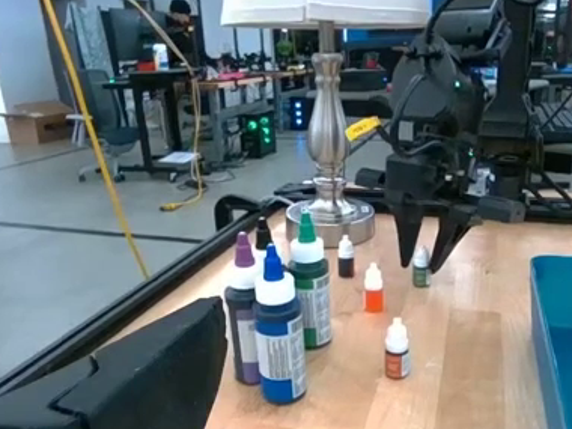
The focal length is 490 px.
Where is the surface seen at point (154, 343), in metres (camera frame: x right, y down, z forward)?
(-0.021, 0.021, 0.083)

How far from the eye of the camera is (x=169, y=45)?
3.751 metres

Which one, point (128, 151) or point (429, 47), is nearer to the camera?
point (429, 47)

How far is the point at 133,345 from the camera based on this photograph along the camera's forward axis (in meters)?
0.082

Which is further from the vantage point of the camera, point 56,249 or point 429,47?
point 56,249

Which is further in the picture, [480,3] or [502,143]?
[502,143]

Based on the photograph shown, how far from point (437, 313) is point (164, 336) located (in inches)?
16.13

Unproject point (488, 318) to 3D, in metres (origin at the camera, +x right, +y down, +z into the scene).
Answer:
(0.190, 0.098, 0.435)

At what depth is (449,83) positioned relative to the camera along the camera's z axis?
40.9 centimetres

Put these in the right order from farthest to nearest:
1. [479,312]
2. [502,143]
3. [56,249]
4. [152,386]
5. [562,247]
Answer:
[56,249], [502,143], [562,247], [479,312], [152,386]

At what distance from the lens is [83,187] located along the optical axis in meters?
4.130

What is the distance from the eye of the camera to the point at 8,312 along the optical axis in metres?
2.240

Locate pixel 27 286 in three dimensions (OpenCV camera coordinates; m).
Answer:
(-1.202, 0.342, 2.471)

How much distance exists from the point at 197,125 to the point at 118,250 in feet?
4.427

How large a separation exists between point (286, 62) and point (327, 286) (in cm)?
474.2

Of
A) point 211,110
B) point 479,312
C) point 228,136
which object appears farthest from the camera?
point 228,136

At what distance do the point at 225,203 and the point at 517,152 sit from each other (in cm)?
44.2

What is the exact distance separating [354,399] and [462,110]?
275mm

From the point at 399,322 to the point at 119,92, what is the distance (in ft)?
12.826

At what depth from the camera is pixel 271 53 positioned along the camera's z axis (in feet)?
16.031

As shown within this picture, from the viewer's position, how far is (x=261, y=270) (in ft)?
1.183

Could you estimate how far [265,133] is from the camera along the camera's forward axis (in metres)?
4.641

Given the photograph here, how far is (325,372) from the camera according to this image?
38.6cm
